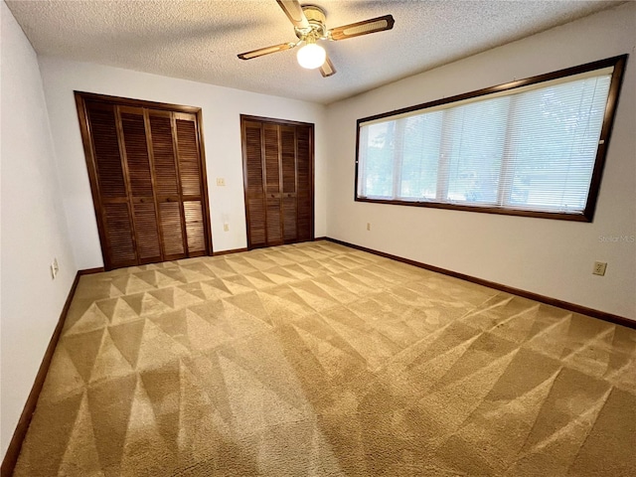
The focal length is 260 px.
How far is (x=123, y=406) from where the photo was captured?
1.33 meters

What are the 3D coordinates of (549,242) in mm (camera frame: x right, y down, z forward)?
(2086, 40, 2377)

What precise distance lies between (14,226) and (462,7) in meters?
3.23

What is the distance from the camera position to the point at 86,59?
9.15ft

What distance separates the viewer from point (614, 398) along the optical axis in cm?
139

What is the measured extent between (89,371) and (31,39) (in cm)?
294

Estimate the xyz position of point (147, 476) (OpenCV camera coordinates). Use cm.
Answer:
(-65, 91, 101)

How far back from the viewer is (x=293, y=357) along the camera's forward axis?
5.61 ft

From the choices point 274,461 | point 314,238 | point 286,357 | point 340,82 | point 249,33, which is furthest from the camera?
point 314,238

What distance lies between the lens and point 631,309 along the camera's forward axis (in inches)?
80.3

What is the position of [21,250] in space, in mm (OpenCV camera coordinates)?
(-1716, 72, 1522)

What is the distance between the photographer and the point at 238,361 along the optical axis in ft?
5.48

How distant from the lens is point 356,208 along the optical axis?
434 cm

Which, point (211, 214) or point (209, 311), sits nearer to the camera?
point (209, 311)

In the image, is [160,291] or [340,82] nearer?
[160,291]

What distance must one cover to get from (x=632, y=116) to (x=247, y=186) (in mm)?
4031

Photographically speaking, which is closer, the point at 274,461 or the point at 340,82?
the point at 274,461

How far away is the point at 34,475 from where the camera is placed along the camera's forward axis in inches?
40.2

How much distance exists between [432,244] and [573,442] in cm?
230

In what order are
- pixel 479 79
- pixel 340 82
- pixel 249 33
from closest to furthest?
1. pixel 249 33
2. pixel 479 79
3. pixel 340 82

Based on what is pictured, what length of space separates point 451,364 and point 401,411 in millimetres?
548

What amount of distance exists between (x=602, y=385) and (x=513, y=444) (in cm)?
83

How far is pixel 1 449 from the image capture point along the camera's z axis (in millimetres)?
1008
